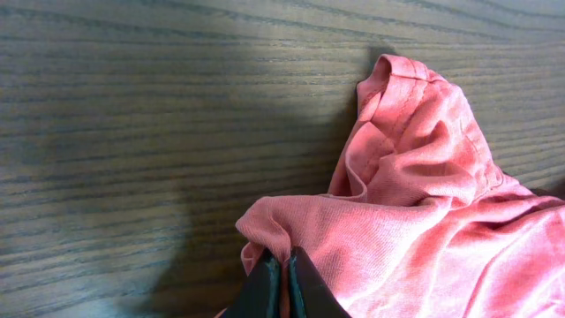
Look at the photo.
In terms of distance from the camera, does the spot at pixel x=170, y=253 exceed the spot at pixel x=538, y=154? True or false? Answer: False
